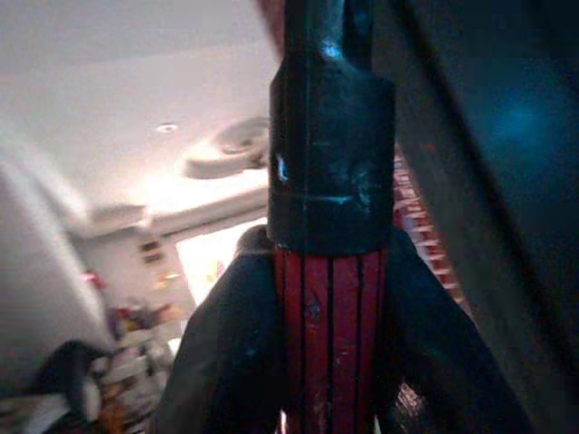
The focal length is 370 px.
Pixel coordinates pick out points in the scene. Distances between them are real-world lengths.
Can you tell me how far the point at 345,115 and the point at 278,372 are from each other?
0.142 feet

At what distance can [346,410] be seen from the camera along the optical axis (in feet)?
0.22

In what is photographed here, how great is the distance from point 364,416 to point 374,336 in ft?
0.05

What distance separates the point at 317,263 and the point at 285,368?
2.0 centimetres

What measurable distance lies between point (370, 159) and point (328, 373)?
3.7 cm

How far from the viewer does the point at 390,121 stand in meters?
0.06

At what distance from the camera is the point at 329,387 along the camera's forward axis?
0.213ft

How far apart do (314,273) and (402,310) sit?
0.02 meters

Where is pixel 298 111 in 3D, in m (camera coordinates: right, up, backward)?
(0.001, 0.016, -0.059)

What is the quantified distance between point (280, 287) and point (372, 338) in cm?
1.8

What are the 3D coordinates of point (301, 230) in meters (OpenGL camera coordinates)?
(0.002, -0.002, -0.060)

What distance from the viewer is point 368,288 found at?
62 mm

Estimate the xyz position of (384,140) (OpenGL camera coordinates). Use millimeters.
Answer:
(15, 12, -61)

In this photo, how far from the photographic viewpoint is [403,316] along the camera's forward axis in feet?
0.20

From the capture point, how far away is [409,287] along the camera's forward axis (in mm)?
64

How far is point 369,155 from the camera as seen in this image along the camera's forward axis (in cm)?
5.9

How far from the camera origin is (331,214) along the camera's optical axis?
2.30 inches

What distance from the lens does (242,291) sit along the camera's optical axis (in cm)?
6.1
